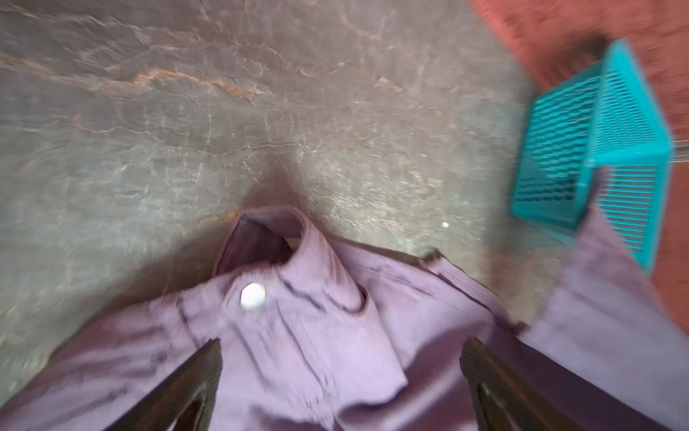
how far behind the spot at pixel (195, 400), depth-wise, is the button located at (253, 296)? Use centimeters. about 8.4 centimetres
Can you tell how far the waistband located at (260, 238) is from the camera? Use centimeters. about 21.0 centimetres
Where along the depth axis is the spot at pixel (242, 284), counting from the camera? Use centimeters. about 15.8 centimetres
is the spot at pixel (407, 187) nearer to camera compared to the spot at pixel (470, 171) yes
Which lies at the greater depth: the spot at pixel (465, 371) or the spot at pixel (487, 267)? the spot at pixel (487, 267)
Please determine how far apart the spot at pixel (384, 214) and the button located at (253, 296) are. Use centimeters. about 17.6 centimetres
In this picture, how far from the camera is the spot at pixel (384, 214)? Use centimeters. about 28.9 centimetres
